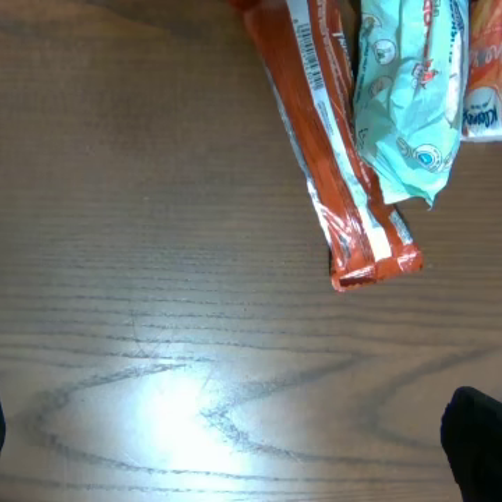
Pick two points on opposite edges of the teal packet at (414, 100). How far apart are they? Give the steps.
Real span ≈ 4.9 cm
Endpoints: (355, 99), (462, 102)
Span in pixels = √((462 - 355)² + (102 - 99)²) = 107 px
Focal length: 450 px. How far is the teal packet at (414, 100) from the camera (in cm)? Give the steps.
Distance from the camera = focal length · real span / span in pixels = 450 · 4.9 / 107 = 20.6 cm
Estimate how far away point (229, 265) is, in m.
0.260
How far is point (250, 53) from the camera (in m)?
0.238
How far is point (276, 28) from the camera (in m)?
0.215
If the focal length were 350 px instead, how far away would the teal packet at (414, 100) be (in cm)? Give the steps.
Distance from the camera = focal length · real span / span in pixels = 350 · 4.9 / 107 = 16.0 cm
